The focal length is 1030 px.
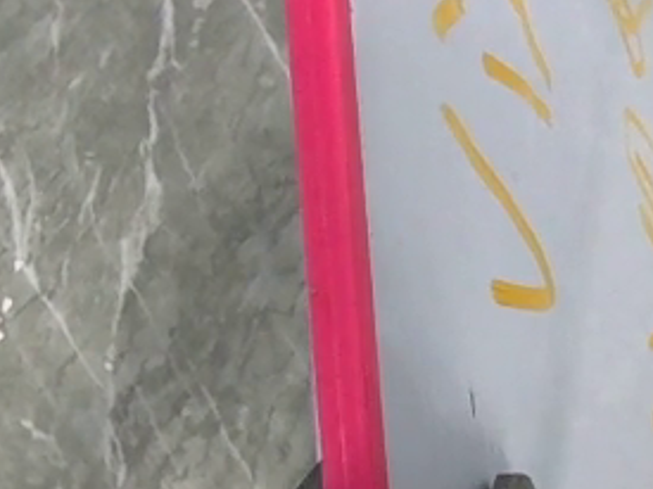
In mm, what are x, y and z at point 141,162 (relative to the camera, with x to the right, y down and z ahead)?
(-60, -26, 358)

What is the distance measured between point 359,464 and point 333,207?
2.9 centimetres

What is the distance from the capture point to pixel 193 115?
1.188 ft

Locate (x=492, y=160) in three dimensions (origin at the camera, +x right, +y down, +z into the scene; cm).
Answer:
(2.6, -1.3, 15.8)

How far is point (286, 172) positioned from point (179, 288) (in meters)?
0.054

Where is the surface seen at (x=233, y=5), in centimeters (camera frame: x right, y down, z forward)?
(-3.0, -8.0, 36.9)

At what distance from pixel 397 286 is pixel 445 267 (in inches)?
0.59

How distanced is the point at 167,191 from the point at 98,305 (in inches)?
1.74

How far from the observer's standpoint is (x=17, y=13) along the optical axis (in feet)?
1.184

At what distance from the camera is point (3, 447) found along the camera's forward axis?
0.339 meters

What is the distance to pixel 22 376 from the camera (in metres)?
0.343

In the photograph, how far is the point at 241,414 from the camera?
34.8 centimetres

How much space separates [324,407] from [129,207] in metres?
0.250

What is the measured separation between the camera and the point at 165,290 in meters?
0.352

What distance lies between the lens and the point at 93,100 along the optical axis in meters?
0.359

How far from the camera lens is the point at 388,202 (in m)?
0.125

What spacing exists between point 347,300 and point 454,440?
0.096 feet

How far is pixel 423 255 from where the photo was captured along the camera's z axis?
0.131 m
